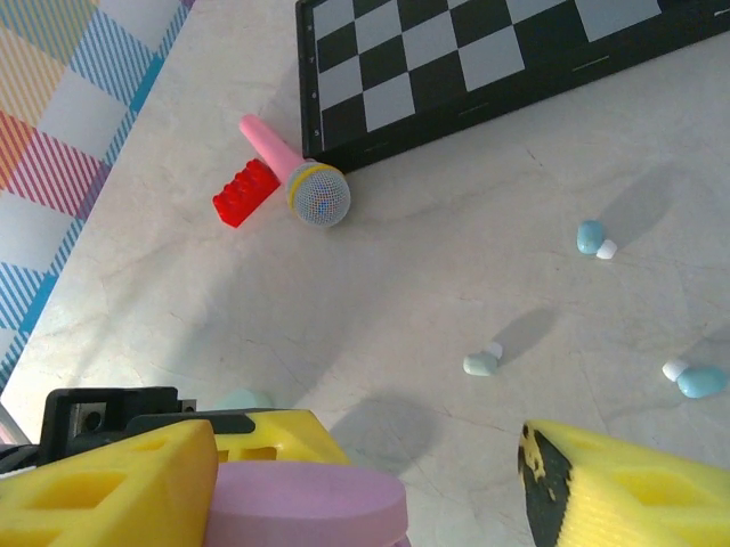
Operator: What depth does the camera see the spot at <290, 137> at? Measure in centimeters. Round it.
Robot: 44 cm
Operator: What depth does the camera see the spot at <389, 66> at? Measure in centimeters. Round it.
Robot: 36 cm
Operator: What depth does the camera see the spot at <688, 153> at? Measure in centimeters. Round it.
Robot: 28 cm
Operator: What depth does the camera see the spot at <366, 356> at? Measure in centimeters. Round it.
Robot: 34 cm
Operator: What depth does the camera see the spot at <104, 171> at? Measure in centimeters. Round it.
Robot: 64 cm
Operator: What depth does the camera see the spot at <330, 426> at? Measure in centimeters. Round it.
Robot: 34 cm
